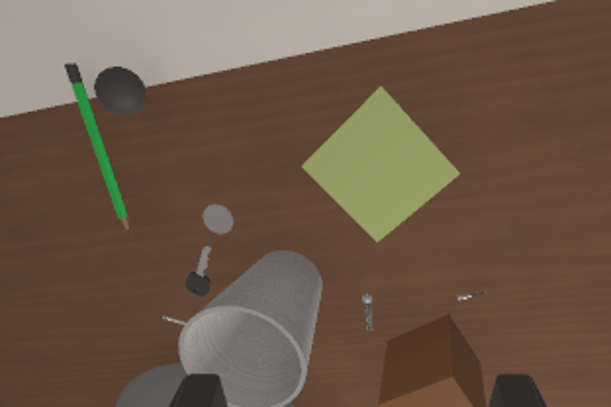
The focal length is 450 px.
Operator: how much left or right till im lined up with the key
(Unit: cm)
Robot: left: 13.3 cm
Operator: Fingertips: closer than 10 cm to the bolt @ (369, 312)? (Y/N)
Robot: N
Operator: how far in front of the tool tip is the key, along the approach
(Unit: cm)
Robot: ~20.6 cm
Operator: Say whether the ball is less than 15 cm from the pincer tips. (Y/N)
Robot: N
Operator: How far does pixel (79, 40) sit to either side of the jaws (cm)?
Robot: left: 19.1 cm
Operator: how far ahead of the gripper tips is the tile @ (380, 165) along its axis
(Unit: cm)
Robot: ~20.4 cm
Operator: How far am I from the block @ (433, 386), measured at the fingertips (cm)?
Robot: ~17.9 cm
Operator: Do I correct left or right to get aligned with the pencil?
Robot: left
